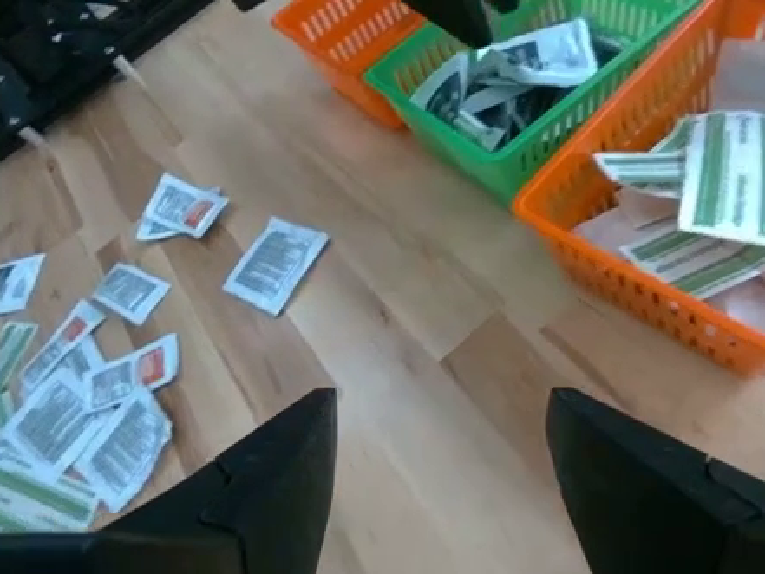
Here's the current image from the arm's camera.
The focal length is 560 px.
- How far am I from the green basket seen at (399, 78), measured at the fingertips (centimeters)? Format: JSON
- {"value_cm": 25.0}
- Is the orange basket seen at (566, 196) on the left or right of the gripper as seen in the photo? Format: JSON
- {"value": "right"}
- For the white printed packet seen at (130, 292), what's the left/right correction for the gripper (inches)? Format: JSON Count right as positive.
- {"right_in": -7.2}
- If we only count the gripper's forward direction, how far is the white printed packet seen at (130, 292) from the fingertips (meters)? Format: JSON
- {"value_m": 0.247}
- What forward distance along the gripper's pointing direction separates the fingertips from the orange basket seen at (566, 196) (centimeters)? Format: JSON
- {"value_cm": 14.4}
